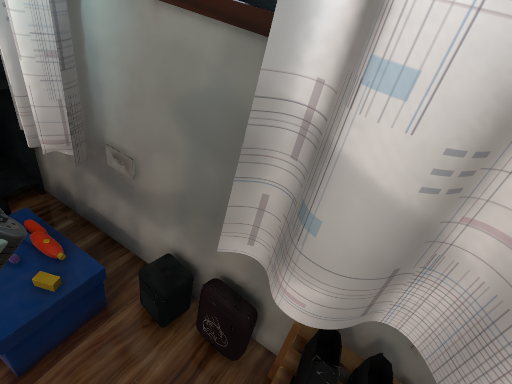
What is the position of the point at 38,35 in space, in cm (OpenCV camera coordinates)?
(-51.9, -37.3, 74.0)

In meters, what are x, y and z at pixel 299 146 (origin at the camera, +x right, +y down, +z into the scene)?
(0.076, -0.080, 0.544)

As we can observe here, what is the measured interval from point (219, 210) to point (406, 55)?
60.5 centimetres

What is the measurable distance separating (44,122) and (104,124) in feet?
0.498

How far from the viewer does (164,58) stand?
711 mm

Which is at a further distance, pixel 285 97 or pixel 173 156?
pixel 173 156

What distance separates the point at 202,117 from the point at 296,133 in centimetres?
28.5

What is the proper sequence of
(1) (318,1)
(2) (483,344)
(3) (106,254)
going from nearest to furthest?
(1) (318,1)
(2) (483,344)
(3) (106,254)

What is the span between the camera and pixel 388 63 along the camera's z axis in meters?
0.350

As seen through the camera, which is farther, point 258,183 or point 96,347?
point 96,347

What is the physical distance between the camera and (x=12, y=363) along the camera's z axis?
0.785m

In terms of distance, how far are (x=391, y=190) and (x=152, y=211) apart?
0.802 meters

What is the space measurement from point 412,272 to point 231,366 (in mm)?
669

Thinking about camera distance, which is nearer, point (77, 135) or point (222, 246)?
point (222, 246)

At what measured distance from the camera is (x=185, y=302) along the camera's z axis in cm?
101.7

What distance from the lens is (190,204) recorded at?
0.898 meters

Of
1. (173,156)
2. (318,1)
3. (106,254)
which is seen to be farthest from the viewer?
(106,254)

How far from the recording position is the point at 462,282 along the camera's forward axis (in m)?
0.518

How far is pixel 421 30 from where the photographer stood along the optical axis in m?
0.320

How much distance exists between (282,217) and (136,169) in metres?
0.558

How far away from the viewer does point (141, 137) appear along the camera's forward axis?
879 mm

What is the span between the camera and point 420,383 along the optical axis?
0.741 metres

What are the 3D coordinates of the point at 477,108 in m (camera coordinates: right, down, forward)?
(0.243, -0.092, 0.341)
